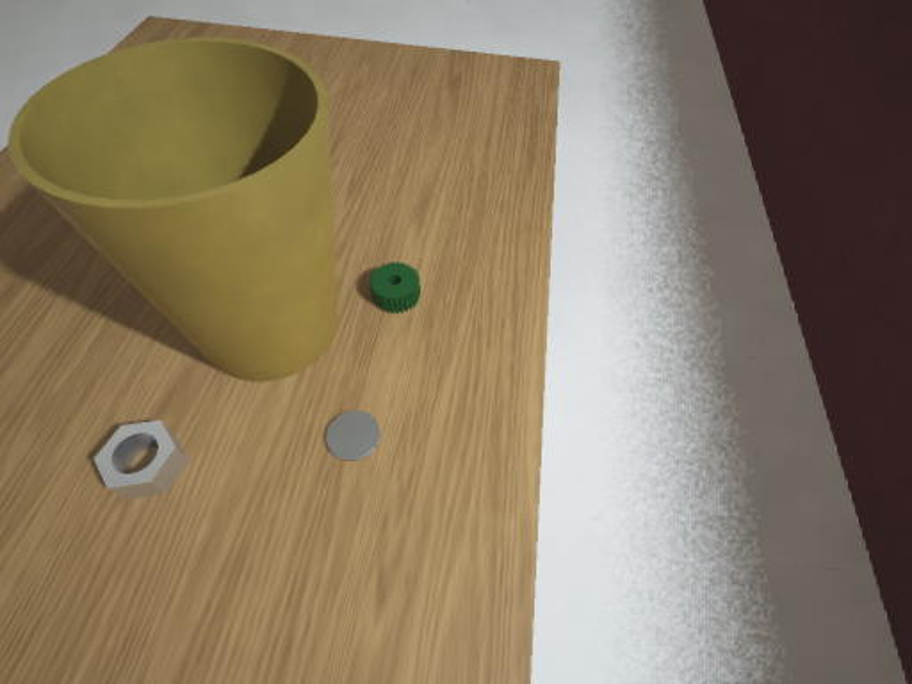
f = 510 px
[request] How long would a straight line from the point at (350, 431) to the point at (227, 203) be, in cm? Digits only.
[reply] 11.0
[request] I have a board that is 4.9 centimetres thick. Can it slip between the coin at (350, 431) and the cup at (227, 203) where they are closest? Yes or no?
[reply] no
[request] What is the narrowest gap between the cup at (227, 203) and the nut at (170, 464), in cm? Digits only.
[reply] 3.1
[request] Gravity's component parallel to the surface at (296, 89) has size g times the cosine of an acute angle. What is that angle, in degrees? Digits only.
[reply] 7
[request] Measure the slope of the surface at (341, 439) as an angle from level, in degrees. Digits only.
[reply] 0
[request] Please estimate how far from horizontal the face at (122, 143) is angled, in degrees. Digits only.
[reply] 83
